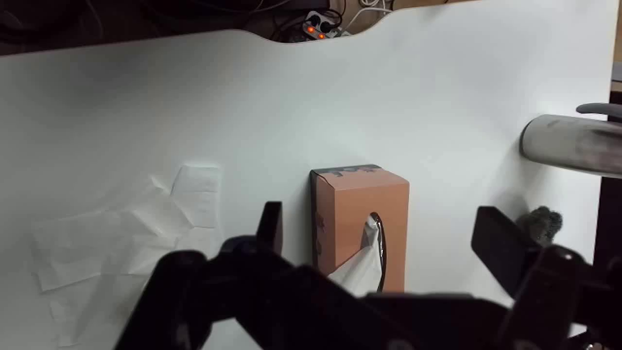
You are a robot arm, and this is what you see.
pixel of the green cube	no green cube visible
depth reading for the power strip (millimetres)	557
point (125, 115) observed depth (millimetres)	499
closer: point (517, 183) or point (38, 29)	point (38, 29)
